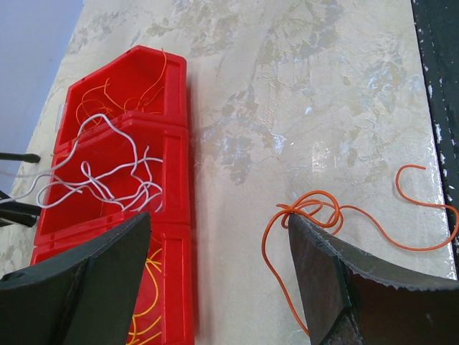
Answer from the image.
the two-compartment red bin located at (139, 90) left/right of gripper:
left
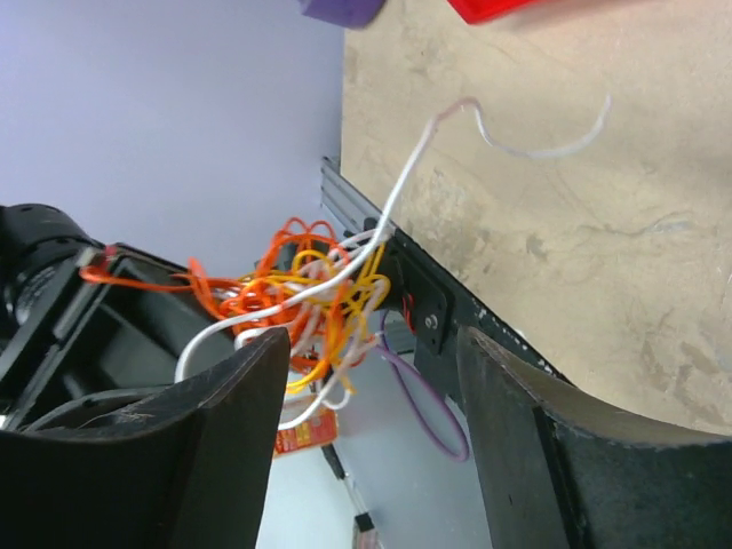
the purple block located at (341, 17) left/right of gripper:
left
